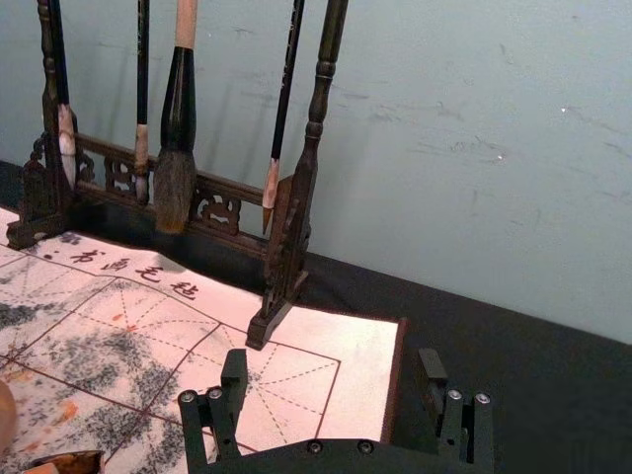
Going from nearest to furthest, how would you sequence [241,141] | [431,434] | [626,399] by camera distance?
[431,434] < [626,399] < [241,141]

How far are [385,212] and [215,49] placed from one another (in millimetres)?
248

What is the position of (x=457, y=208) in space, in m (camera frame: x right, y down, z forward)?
(0.146, -0.029, 0.393)

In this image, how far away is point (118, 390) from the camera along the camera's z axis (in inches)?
9.48

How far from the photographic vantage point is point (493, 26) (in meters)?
0.331

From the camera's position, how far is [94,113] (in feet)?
1.551

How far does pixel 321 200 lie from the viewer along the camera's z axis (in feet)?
1.409

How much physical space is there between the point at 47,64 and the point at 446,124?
35.4 cm

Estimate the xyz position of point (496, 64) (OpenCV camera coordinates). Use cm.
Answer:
(16.1, -15.3, 34.1)

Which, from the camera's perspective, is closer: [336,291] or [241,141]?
[336,291]

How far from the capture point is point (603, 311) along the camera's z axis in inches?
15.32

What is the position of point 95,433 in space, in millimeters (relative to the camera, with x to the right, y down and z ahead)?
(-123, 110, 217)

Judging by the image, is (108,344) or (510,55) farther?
(510,55)

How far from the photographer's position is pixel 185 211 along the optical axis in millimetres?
314

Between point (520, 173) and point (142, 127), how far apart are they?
0.339 m

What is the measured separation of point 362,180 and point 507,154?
139mm

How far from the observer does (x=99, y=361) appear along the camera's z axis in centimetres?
25.8

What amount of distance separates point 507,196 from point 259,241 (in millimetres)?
243

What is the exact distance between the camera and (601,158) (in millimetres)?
344

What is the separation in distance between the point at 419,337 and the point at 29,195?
0.377 m

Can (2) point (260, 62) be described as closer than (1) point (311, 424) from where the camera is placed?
No

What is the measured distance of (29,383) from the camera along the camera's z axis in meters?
0.237

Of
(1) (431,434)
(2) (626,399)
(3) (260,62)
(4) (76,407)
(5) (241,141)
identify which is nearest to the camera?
(4) (76,407)
